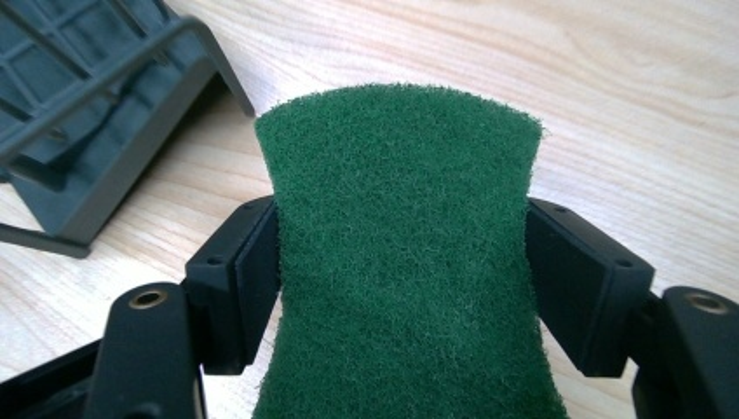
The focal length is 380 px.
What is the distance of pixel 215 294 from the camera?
67mm

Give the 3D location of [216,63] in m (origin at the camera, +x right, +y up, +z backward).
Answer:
(-0.053, 0.051, -0.131)

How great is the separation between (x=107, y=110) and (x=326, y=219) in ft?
0.36

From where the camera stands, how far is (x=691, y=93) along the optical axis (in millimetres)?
167

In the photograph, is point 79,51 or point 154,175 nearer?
point 79,51

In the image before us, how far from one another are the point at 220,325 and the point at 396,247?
0.04 m

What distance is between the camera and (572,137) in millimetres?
163

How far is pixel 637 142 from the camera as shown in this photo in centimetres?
16.2

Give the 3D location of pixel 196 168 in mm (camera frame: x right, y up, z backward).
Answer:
(-75, 18, -164)

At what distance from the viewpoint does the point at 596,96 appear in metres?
0.17

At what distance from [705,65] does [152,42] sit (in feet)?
0.74

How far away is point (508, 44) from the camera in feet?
0.58

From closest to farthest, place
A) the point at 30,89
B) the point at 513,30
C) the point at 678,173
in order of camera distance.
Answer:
the point at 30,89, the point at 678,173, the point at 513,30

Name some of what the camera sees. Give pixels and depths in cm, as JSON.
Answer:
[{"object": "sponge", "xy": [401, 262], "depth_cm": 8.0}]

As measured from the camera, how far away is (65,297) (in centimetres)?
15.0

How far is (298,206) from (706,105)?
189 millimetres

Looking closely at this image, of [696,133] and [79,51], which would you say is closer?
[79,51]

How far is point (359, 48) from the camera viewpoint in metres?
0.18
